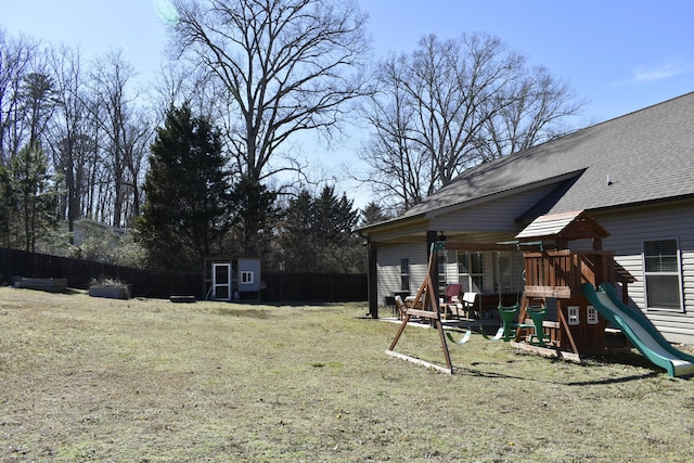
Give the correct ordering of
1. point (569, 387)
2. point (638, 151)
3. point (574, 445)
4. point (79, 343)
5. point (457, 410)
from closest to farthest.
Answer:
point (574, 445) < point (457, 410) < point (569, 387) < point (79, 343) < point (638, 151)

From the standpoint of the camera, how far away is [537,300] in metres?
10.2

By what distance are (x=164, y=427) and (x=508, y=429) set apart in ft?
10.3

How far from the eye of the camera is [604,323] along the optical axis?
28.9 feet

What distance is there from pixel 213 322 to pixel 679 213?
10.9 metres

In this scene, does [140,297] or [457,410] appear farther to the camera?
[140,297]

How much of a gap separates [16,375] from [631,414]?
708 cm

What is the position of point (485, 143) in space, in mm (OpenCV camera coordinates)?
(9722, -6176, 35812)

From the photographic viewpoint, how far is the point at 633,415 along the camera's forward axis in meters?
5.29

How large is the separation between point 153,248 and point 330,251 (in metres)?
9.97

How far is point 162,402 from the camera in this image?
544 cm

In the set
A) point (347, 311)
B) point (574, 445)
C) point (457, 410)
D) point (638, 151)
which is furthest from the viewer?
point (347, 311)

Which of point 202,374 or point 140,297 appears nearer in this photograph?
point 202,374

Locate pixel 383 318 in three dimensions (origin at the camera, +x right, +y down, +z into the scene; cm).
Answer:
(119, 285, 1673)

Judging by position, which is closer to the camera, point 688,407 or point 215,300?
point 688,407

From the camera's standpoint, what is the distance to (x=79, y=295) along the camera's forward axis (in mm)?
18234

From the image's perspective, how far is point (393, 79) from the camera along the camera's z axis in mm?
36438

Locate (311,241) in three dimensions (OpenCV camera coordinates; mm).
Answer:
(-2132, 590, 30812)

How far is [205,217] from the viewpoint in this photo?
2722cm

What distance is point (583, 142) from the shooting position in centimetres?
1599

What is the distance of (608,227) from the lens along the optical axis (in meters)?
11.4

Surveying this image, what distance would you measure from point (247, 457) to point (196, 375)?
315cm

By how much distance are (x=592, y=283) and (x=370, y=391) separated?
4.72m
